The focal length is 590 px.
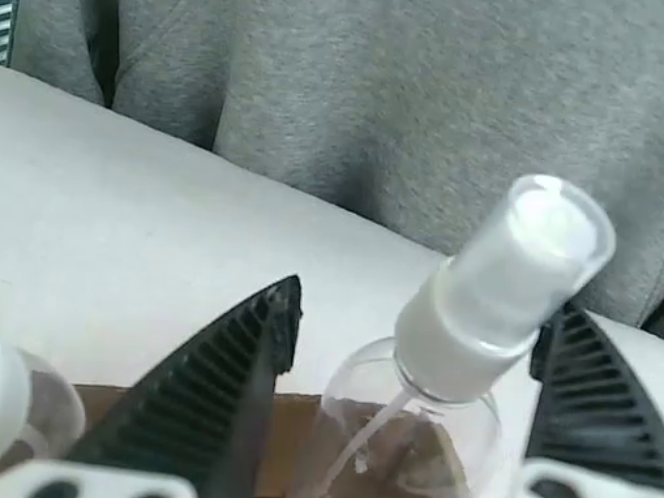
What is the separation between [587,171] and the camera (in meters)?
0.274

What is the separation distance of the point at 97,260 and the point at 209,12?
148 mm

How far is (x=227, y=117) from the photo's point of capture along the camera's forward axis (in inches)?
13.61

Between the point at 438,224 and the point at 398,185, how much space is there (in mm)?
31

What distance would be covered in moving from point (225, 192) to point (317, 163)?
5.8cm

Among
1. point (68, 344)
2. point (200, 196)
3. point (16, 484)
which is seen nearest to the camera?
point (16, 484)

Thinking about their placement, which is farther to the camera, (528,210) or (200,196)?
(200,196)

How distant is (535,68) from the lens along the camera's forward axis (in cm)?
26.1

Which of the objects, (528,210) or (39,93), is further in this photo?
(39,93)

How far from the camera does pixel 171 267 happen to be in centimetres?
28.9

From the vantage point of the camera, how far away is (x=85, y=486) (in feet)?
0.248

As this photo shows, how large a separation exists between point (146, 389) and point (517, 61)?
0.228 m

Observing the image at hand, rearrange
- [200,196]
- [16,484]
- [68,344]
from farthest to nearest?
[200,196]
[68,344]
[16,484]

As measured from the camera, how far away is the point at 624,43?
0.797 feet

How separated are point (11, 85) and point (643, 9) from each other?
368 millimetres

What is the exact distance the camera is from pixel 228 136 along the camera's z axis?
351mm

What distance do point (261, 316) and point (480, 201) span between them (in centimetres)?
20.6

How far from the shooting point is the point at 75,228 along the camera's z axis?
0.294 meters

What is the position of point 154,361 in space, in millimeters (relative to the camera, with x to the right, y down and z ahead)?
(-72, 46, 244)

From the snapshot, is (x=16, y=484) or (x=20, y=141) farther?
(x=20, y=141)

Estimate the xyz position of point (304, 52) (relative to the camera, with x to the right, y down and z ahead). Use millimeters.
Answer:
(-14, -102, 302)

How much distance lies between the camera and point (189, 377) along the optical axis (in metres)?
0.101

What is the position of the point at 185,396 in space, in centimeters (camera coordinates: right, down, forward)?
(-2.4, 2.4, 9.8)
